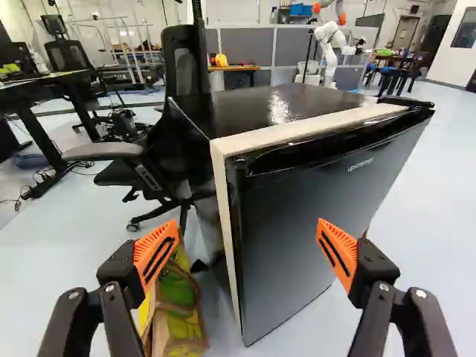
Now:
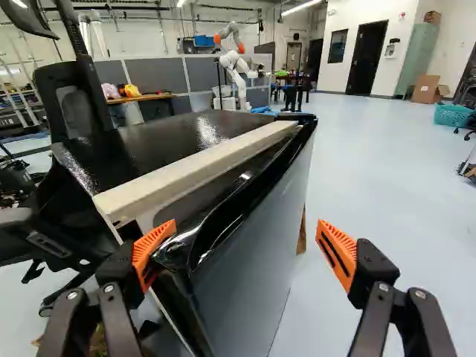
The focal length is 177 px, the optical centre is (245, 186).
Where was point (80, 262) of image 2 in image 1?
[164, 197]
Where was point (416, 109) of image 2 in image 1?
out of view
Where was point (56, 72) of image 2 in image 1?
[177, 34]
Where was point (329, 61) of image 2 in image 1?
[452, 44]
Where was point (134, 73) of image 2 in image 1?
[226, 42]
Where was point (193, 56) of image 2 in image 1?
[286, 27]
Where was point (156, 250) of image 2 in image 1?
moved
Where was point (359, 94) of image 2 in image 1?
out of view
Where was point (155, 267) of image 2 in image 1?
moved
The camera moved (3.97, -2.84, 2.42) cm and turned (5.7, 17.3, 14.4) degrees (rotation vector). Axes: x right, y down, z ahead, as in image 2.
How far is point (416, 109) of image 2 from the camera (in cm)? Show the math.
In image 1: out of view, so can't triangulate
Depth ≈ 408.3 cm
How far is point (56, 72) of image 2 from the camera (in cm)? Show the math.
In image 1: (177, 34)
Lens distortion: too large to triangulate
Depth ≈ 45.2 cm
